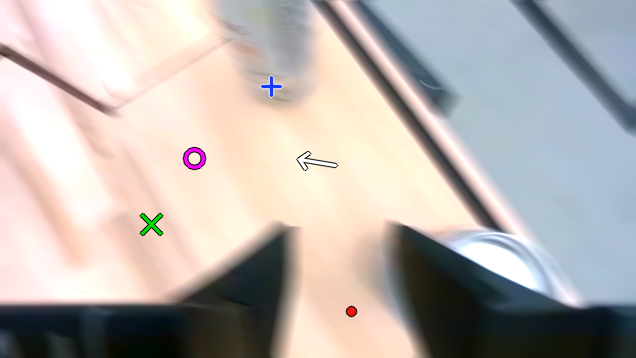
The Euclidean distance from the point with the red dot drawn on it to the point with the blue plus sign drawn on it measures 17.3 centimeters.
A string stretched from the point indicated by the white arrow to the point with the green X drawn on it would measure 15.5 centimeters.
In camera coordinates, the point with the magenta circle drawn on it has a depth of 25.9 centimeters.
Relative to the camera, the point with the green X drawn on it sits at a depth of 29.6 centimeters.
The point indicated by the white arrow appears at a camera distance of 25.7 centimeters.
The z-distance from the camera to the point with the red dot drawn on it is 23.8 centimeters.
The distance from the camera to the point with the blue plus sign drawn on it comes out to 22.5 centimeters.
